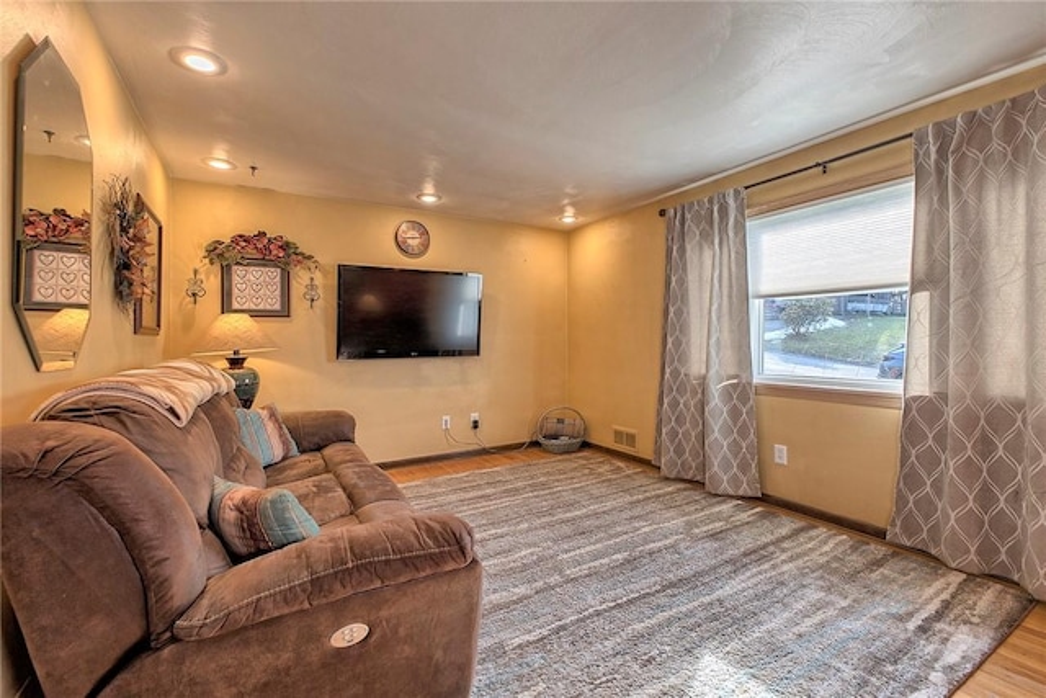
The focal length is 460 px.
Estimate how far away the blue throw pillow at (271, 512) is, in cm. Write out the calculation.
Edges: (211, 523), (318, 524)
Actual span ~ 29.6 cm
Span in pixels = sqrt((318 - 211)**2 + (524 - 523)**2) = 107 px
Distance = focal length * actual span / span in pixels = 460 * 29.6 / 107 = 127.3 cm
